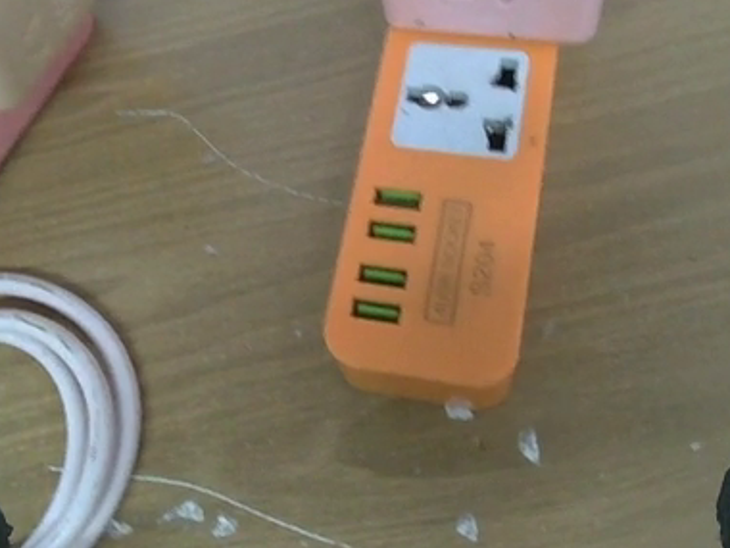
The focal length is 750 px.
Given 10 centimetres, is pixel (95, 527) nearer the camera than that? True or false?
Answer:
false
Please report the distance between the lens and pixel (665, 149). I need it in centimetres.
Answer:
Roughly 22.6 centimetres from the viewpoint.
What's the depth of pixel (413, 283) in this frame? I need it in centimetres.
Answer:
I'd estimate 19.0 centimetres.
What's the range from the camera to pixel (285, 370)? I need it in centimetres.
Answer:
The depth is 22.0 centimetres.
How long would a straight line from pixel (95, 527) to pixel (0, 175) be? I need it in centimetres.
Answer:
12.5 centimetres or so.
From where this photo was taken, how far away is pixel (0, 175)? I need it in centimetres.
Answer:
Approximately 25.7 centimetres.
